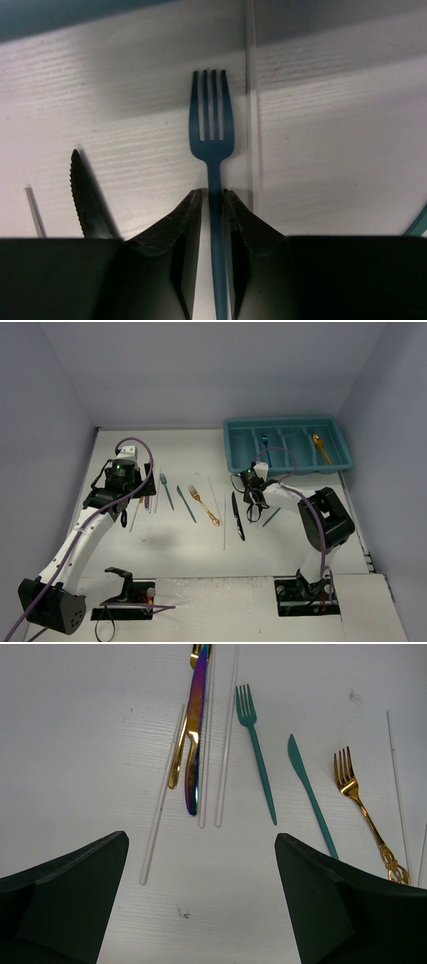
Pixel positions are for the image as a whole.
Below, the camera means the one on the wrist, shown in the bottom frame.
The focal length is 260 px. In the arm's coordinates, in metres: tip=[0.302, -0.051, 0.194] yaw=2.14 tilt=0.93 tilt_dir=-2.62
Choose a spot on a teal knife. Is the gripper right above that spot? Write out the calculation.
Teal knife: pixel (308, 791)
Spot straight below the gripper: (197, 828)
Error right in the picture ≈ 0.140 m
Error up in the picture ≈ 0.048 m
Picture right, in the arm's axes = (cos(yaw), sin(yaw)) = (cos(2.14), sin(2.14)) = (-0.539, 0.842)
Picture up, in the arm's axes = (-sin(yaw), cos(yaw)) = (-0.842, -0.539)
Move = error right × picture right + error up × picture up = 0.140 × (-0.539, 0.842) + 0.048 × (-0.842, -0.539) = (-0.116, 0.092) m
Target = tip + move = (0.302, -0.051) + (-0.116, 0.092) = (0.186, 0.041) m
Distance to move = √((-0.116)² + 0.092²) = 0.148 m
Lined up (within 0.02 m)? 0.148 ≥ 0.02, so no
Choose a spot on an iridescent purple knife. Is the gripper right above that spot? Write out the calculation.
Iridescent purple knife: pixel (194, 744)
Spot straight below the gripper: (197, 828)
Error right in the picture ≈ -0.005 m
Error up in the picture ≈ 0.104 m
Picture right, in the arm's axes = (cos(yaw), sin(yaw)) = (cos(2.14), sin(2.14)) = (-0.539, 0.842)
Picture up, in the arm's axes = (-sin(yaw), cos(yaw)) = (-0.842, -0.539)
Move = error right × picture right + error up × picture up = -0.005 × (-0.539, 0.842) + 0.104 × (-0.842, -0.539) = (-0.085, -0.060) m
Target = tip + move = (0.302, -0.051) + (-0.085, -0.060) = (0.217, -0.111) m
Distance to move = √((-0.085)² + (-0.060)²) = 0.104 m
Lined up (within 0.02 m)? 0.104 ≥ 0.02, so no
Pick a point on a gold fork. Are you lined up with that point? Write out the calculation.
Gold fork: pixel (360, 804)
Spot straight below the gripper: (197, 828)
Error right in the picture ≈ 0.208 m
Error up in the picture ≈ 0.032 m
Picture right, in the arm's axes = (cos(yaw), sin(yaw)) = (cos(2.14), sin(2.14)) = (-0.539, 0.842)
Picture up, in the arm's axes = (-sin(yaw), cos(yaw)) = (-0.842, -0.539)
Move = error right × picture right + error up × picture up = 0.208 × (-0.539, 0.842) + 0.032 × (-0.842, -0.539) = (-0.139, 0.158) m
Target = tip + move = (0.302, -0.051) + (-0.139, 0.158) = (0.163, 0.107) m
Distance to move = √((-0.139)² + 0.158²) = 0.210 m
Lined up (within 0.02 m)? 0.210 ≥ 0.02, so no
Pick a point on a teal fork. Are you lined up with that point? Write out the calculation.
Teal fork: pixel (260, 758)
Spot straight below the gripper: (197, 828)
Error right in the picture ≈ 0.077 m
Error up in the picture ≈ 0.087 m
Picture right, in the arm's axes = (cos(yaw), sin(yaw)) = (cos(2.14), sin(2.14)) = (-0.539, 0.842)
Picture up, in the arm's axes = (-sin(yaw), cos(yaw)) = (-0.842, -0.539)
Move = error right × picture right + error up × picture up = 0.077 × (-0.539, 0.842) + 0.087 × (-0.842, -0.539) = (-0.115, 0.018) m
Target = tip + move = (0.302, -0.051) + (-0.115, 0.018) = (0.187, -0.033) m
Distance to move = √((-0.115)² + 0.018²) = 0.116 m
Lined up (within 0.02 m)? 0.116 ≥ 0.02, so no
